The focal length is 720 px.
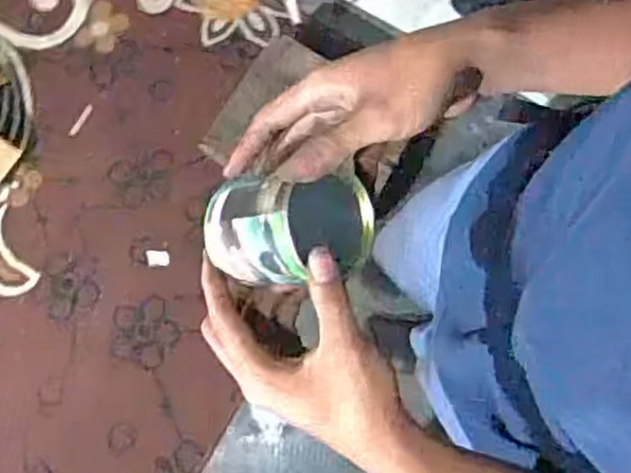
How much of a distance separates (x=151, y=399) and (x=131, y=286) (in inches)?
8.87

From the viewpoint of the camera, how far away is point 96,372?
1473mm

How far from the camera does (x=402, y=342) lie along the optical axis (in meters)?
1.495

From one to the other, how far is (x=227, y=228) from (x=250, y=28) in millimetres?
1240

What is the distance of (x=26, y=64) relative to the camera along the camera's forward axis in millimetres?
1536

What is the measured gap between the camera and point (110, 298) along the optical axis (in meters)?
1.498

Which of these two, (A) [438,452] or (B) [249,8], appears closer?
(A) [438,452]

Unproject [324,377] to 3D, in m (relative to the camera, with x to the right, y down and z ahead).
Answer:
(0.005, 0.077, 0.422)

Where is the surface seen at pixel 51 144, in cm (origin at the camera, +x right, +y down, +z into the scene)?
(-56.7, -20.2, 153.8)

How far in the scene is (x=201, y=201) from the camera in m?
1.558

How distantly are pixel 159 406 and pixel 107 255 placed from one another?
317 mm

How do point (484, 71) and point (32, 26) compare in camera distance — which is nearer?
point (484, 71)

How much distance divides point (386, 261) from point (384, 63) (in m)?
0.693

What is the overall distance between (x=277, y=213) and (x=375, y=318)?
1116 millimetres

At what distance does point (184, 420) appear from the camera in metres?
1.482

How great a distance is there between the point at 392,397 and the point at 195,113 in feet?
4.112

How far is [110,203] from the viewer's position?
153.6 centimetres

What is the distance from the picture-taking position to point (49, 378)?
1479mm

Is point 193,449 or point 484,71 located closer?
point 484,71

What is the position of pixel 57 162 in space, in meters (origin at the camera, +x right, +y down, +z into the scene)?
(-0.551, -0.162, 1.533)

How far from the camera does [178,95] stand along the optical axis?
158.3 cm
